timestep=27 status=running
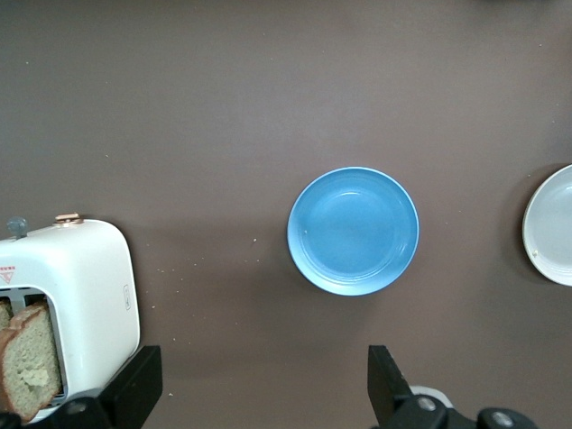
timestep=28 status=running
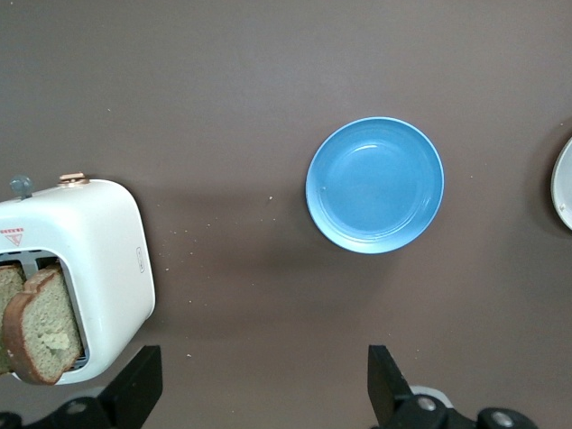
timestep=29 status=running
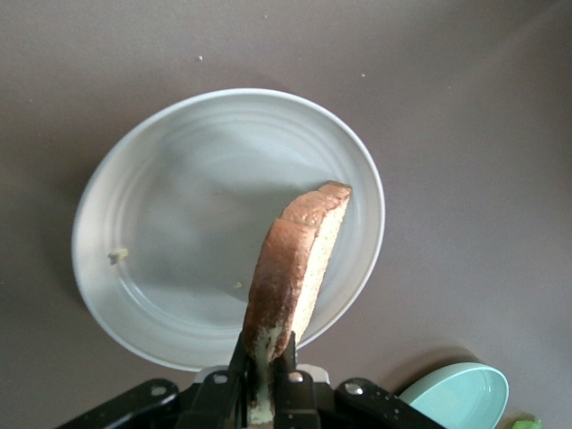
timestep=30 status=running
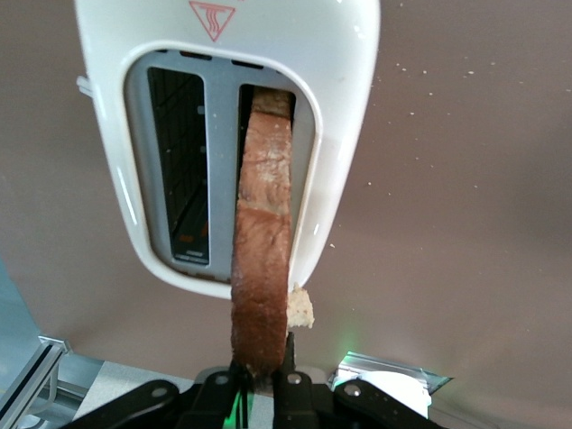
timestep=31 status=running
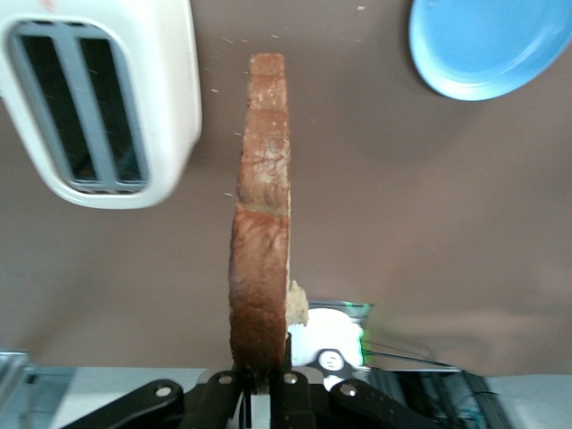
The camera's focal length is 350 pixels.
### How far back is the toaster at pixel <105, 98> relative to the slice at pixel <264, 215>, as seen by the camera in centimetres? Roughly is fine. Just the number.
18

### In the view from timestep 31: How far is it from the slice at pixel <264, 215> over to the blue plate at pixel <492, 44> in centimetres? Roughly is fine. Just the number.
46

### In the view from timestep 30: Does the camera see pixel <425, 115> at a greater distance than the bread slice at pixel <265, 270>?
Yes.

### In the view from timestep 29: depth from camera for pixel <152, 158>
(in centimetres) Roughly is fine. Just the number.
20

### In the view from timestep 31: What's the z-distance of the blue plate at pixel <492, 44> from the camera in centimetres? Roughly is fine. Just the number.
42

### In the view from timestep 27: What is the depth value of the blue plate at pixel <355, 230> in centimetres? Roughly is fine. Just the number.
54

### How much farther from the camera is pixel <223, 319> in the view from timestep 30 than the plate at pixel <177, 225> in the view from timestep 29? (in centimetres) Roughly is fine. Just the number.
36

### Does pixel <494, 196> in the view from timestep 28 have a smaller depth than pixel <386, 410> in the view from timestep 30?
No.

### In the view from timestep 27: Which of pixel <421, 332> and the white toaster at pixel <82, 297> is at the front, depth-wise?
white toaster at pixel <82, 297>

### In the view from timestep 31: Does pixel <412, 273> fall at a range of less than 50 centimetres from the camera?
No.

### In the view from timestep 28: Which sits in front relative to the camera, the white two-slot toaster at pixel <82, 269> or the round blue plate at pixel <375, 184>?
white two-slot toaster

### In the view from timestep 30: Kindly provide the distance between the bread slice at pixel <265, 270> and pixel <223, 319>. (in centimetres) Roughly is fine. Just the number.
50

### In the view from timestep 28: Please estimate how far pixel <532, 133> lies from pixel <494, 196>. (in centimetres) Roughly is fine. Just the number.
10

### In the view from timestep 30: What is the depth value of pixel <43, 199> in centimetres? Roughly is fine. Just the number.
44

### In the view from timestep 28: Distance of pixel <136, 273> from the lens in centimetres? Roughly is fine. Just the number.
48

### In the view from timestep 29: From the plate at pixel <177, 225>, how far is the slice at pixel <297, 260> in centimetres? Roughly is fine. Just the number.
12

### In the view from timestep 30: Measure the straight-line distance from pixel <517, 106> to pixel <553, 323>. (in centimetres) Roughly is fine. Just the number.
35

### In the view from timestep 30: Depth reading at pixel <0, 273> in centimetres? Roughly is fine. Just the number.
57

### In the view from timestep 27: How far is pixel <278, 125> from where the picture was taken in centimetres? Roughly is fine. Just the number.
53

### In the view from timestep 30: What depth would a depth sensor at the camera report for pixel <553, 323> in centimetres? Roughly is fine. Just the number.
47

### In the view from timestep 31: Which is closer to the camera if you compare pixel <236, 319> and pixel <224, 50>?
pixel <236, 319>

